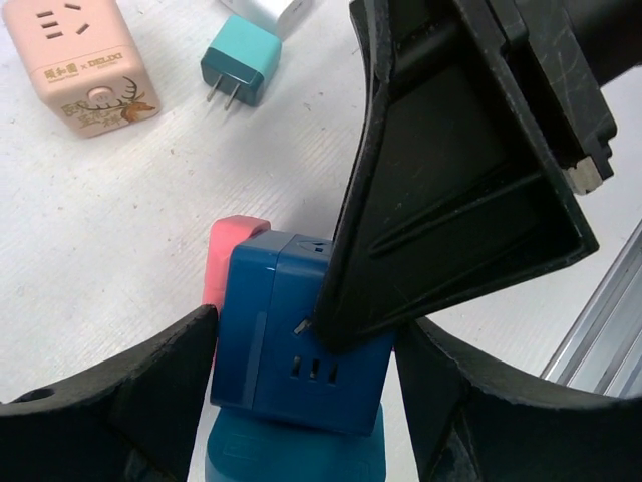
If the pink adapter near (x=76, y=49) were stacked directly on top of the blue cube socket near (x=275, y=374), which way would the pink adapter have to shift sideways in the image: right or left?

right

Hit the pink adapter from its right side, as seen in the image: would it move toward the picture's middle?

no

If this photo were converted to a disparity image with closer points shown lighter, which would be lighter, the pink adapter or the blue cube socket?

the blue cube socket

